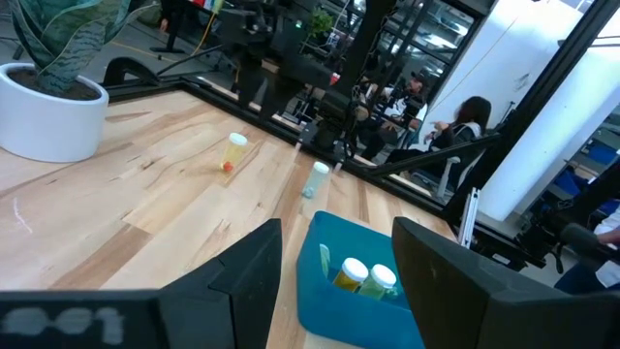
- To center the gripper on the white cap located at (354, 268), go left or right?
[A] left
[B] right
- B
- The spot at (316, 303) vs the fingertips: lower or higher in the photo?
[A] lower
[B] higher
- A
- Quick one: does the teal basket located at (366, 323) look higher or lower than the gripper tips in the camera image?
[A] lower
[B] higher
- A
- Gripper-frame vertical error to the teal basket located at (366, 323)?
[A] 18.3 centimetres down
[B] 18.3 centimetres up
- A
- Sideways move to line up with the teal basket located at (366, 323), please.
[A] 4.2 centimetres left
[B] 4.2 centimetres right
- B
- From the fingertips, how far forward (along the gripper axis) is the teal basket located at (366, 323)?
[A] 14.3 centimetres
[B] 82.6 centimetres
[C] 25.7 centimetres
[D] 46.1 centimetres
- A
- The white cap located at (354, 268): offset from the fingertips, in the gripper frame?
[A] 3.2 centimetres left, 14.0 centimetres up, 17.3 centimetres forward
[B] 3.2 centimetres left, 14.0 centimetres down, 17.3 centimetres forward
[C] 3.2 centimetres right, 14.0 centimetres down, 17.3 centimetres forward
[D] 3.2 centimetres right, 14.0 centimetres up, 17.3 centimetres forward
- C
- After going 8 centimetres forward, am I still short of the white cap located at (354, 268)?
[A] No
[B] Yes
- B
